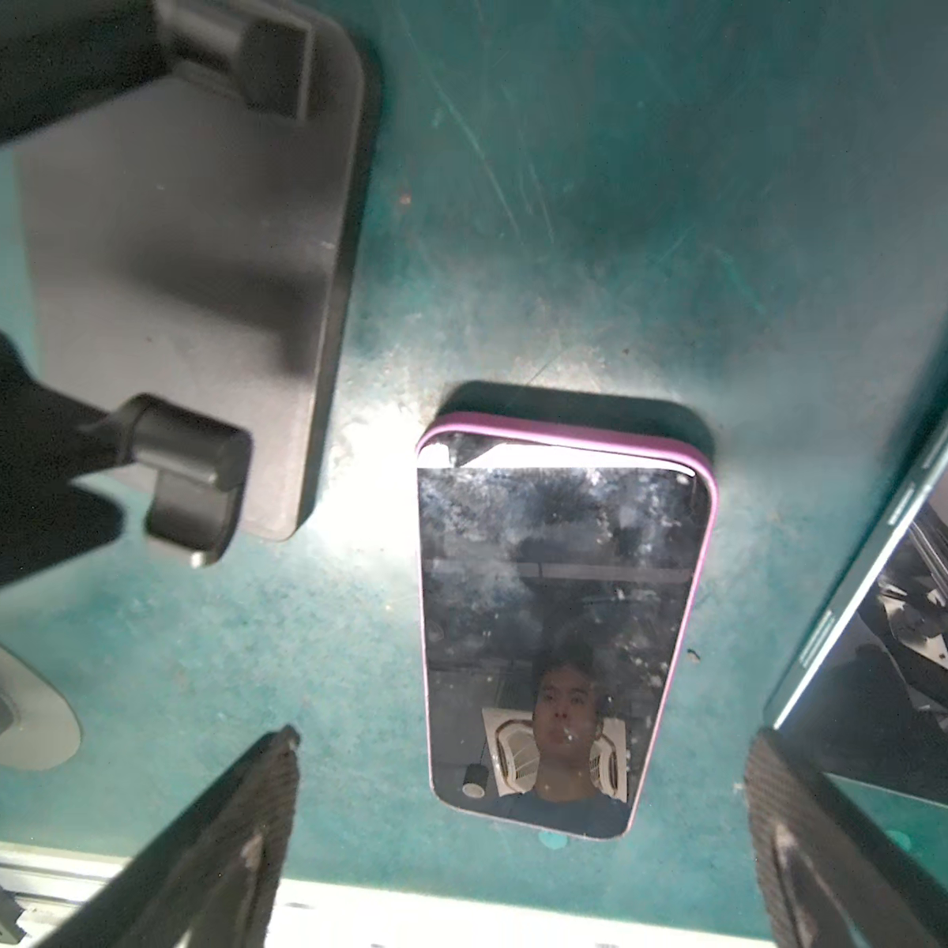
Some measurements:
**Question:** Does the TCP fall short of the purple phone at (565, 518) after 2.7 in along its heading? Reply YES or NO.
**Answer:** NO

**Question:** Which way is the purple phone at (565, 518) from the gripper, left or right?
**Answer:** Looks like right.

